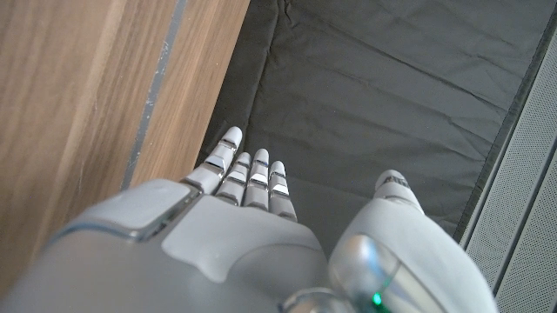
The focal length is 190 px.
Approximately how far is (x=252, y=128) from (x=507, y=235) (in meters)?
1.47

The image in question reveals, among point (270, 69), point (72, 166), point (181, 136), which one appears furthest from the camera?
point (270, 69)

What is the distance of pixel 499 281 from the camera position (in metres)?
1.02

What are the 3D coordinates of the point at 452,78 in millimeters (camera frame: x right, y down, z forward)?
(506, -232, 572)

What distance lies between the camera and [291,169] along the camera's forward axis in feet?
1.82

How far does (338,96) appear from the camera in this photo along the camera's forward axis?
0.54 metres

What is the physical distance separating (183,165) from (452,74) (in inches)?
30.51

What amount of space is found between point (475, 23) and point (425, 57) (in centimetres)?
17.9

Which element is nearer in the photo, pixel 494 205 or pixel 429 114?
pixel 429 114

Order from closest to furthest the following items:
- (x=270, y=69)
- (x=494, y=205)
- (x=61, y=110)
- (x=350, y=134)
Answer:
(x=61, y=110), (x=270, y=69), (x=350, y=134), (x=494, y=205)

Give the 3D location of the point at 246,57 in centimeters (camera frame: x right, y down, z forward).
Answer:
(-9.1, -25.1, 49.8)

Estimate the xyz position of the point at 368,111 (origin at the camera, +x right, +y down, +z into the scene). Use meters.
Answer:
(0.249, -0.137, 0.555)

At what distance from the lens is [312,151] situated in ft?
1.81

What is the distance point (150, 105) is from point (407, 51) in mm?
645

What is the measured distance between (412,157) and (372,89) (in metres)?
0.23

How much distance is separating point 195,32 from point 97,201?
23.9 centimetres

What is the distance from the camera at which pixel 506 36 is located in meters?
0.58

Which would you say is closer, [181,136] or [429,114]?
[181,136]

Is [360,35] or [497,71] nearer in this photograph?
[360,35]

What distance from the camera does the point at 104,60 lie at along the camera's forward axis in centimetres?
16.1

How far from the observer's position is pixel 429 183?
2.004ft

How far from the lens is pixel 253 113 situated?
52.0 centimetres

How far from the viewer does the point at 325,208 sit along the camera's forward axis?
0.58m
